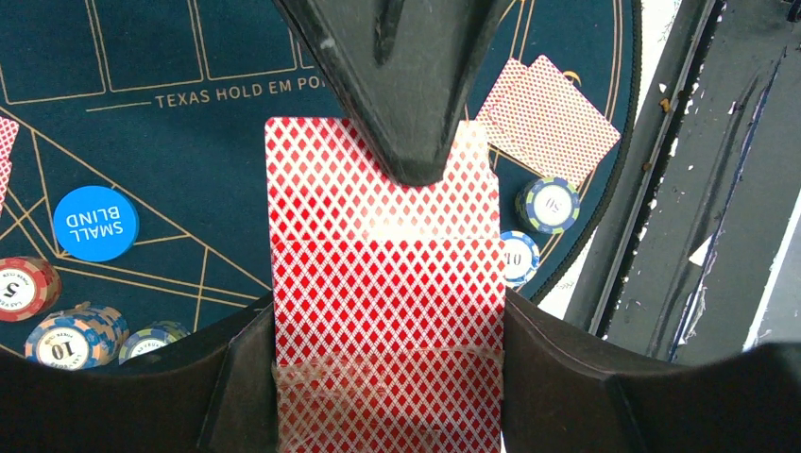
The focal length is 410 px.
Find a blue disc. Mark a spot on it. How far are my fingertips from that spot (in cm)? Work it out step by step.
Where the fingertips would meet: pixel (396, 282), depth ≈ 14.9 cm
Blue disc: pixel (95, 217), depth ≈ 26.4 cm
Ahead = object depth - fingertip depth = 26.4 - 14.9 = 11.5 cm
Right of the fingertips ≈ -19.9 cm
Down from the fingertips ≈ -2.7 cm
Total distance = √(ahead² + right² + down²) = √(11.5² + (-19.9)² + (-2.7)²) = 23.1 cm
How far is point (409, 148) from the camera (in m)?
0.10
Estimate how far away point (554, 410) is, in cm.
8.0
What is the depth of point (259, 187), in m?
0.28
